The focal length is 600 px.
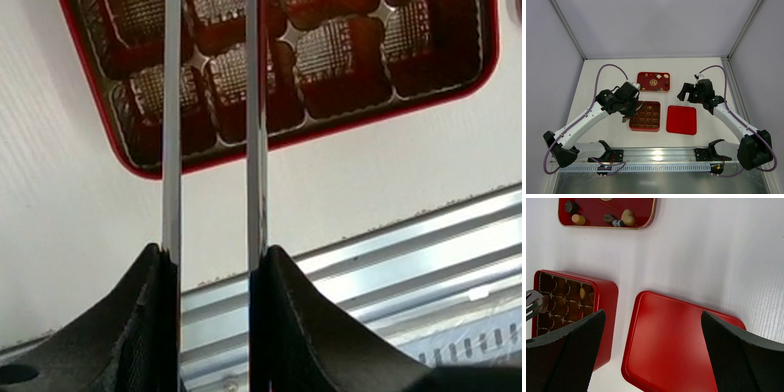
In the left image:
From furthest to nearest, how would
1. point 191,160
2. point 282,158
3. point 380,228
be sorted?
point 380,228 > point 282,158 > point 191,160

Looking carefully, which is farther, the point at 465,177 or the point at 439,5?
the point at 465,177

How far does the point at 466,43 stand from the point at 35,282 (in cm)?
27.4

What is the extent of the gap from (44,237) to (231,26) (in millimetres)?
164

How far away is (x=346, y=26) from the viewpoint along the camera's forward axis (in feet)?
0.970

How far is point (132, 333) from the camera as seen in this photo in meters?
0.090

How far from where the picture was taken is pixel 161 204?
344mm

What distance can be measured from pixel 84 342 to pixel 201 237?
0.891 feet

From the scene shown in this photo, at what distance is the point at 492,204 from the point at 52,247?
27.0cm

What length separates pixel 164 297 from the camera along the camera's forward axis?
0.404 ft

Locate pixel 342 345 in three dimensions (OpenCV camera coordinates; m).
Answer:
(0.012, 0.022, 0.087)

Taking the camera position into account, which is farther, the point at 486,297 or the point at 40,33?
the point at 486,297

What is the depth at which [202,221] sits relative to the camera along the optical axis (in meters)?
0.353

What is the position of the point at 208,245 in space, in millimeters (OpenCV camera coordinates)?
(-32, 30, 361)

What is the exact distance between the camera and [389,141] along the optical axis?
1.147ft

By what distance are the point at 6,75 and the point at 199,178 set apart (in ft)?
0.384

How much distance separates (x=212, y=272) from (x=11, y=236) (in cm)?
12.1

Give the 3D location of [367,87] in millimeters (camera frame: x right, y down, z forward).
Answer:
(52, -53, 294)

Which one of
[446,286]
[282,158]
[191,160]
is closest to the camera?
[191,160]

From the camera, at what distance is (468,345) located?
1.387 feet

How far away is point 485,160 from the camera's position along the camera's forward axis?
0.364m

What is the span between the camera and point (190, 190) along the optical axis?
344mm

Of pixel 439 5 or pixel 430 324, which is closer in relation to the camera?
pixel 439 5
